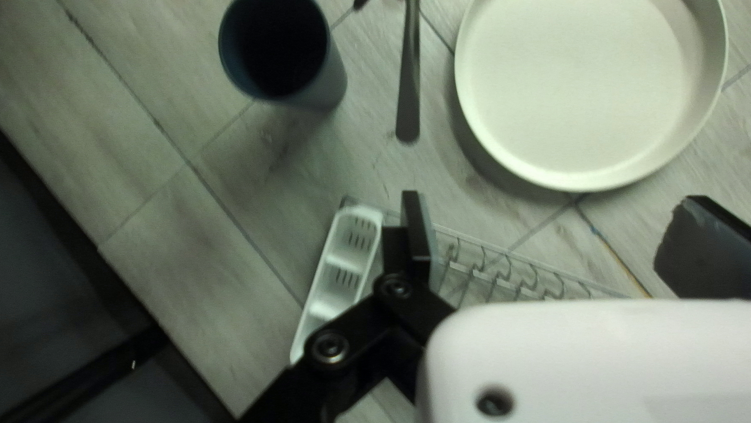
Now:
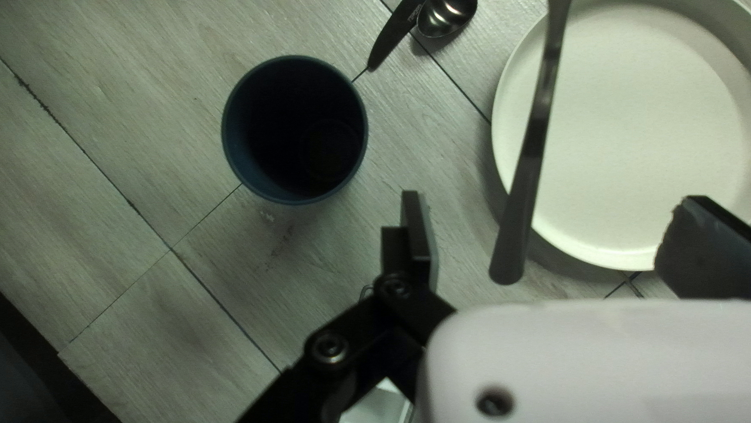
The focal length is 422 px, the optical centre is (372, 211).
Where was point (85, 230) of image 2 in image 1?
[120, 145]
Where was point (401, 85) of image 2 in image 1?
[381, 23]
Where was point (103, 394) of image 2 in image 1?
[132, 280]
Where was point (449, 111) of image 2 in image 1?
[422, 48]
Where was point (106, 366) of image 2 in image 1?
[135, 257]
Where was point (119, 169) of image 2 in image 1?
[147, 94]
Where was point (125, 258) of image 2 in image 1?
[151, 169]
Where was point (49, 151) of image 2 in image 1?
[92, 78]
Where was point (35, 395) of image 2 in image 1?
[79, 282]
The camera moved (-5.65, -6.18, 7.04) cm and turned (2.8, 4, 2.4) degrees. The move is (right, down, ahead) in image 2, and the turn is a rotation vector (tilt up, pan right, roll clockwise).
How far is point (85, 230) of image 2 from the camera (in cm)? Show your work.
In image 1: (120, 145)
Lens distortion: small
Without the rotation = (120, 145) rotated by (-2.8, -4, -2.4) degrees = (78, 175)
Disparity in y = 175 - 230 = -55 px
Pixels from centre = 175 - 211 = -36 px
Depth = (focal length * move down - pixels from centre * move ahead) / disparity = (422 * (-6.18) - (-36) * 7.04) / (-55) = (-2607.96 - (-253.44)) / (-55) = -2354.52 / (-55) = 42.8 cm
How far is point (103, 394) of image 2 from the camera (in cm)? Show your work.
In image 1: (132, 280)
Lens distortion: small
Without the rotation = (132, 280) rotated by (-2.8, -4, -2.4) degrees = (92, 316)
Disparity in y = 316 - 394 = -78 px
Pixels from centre = 316 - 211 = 105 px
Depth = (focal length * move down - pixels from centre * move ahead) / disparity = (422 * (-6.18) - 105 * 7.04) / (-78) = (-2607.96 - 739.2) / (-78) = -3347.16 / (-78) = 42.9 cm
